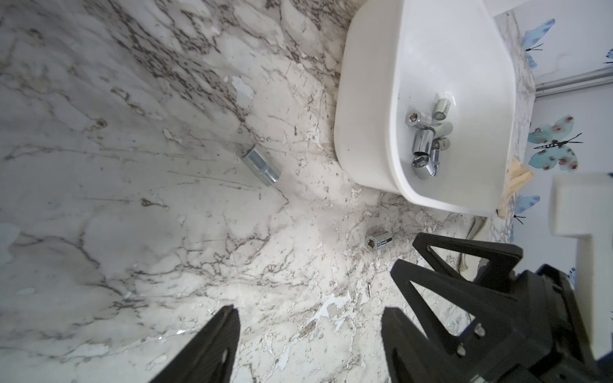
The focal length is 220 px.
Prompt: The long socket: how long?
A. 2.6 centimetres B. 1.5 centimetres
Response: A. 2.6 centimetres

